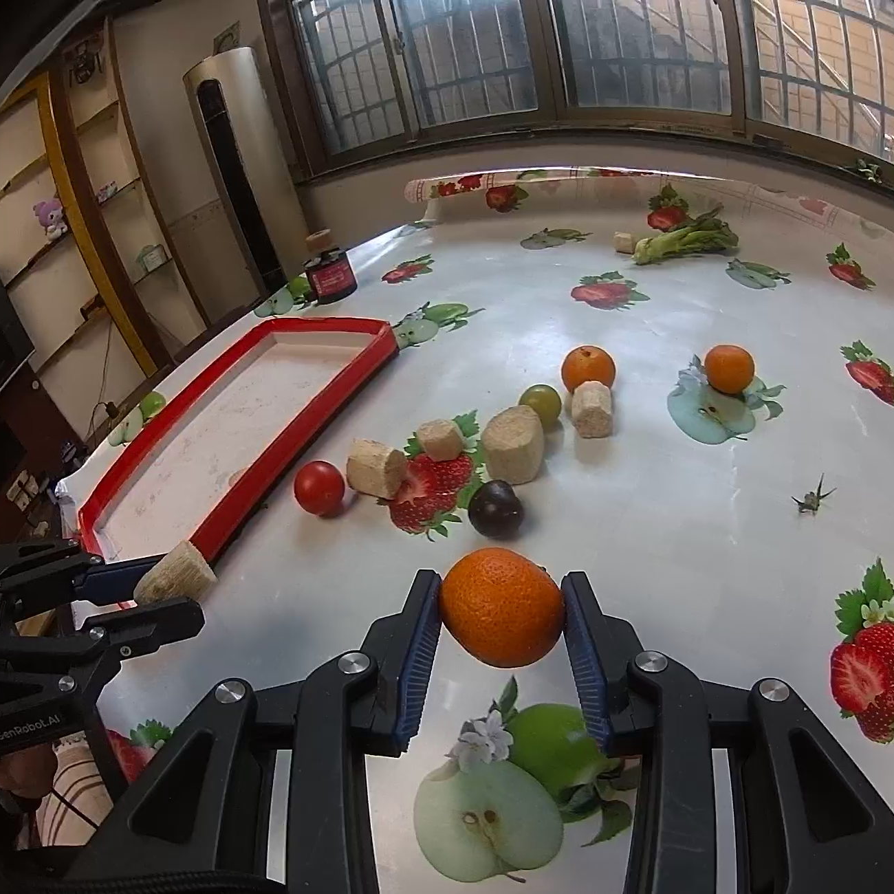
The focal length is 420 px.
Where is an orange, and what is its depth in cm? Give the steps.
Pixel: (500, 606)
Edge pixels: (449, 571), (553, 645)
Size in the image = sqrt((553 - 449)**2 + (645 - 571)**2) = 128 px
Real size ~ 3.5 cm
Distance = focal length * real size / size in the image = 420 * 3.5 / 128 = 11.5 cm
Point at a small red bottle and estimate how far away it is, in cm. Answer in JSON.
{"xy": [329, 271], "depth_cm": 44.9}
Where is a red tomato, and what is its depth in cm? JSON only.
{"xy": [317, 485], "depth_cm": 22.5}
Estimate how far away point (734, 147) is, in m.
0.791
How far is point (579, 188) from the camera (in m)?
0.523
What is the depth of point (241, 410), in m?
0.339
